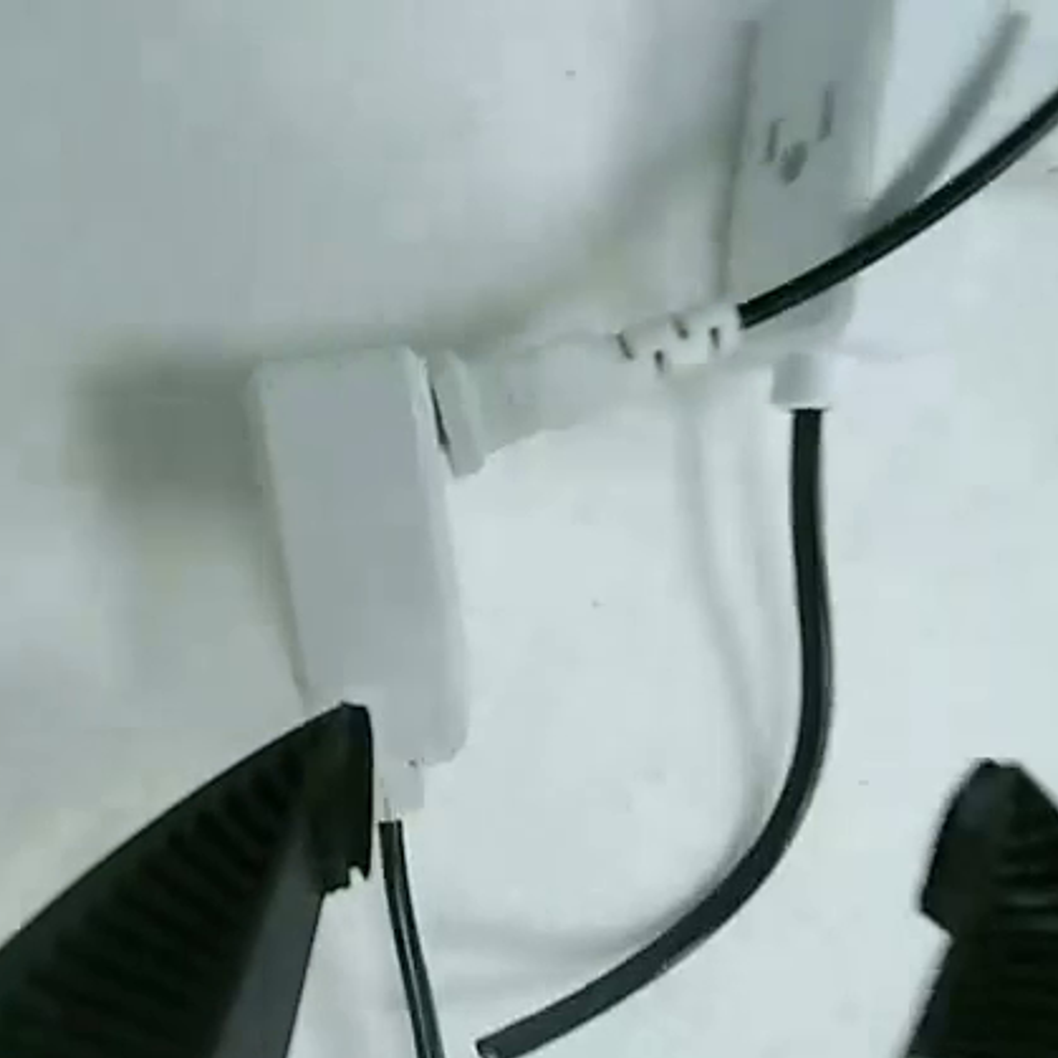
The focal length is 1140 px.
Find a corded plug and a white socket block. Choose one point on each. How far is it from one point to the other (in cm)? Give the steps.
Corded plug: pixel (549, 385), depth ≈ 16.5 cm
White socket block: pixel (362, 571), depth ≈ 16.0 cm
Gap across the image ≈ 3.8 cm
Depth gap = 16.5 - 16.0 = 0.5 cm
Distance = √(gap across the image² + depth gap²) = √(3.8² + 0.5²) = 3.8 cm
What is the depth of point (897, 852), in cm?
19.4
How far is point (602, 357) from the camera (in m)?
0.17
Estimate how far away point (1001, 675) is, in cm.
19.6
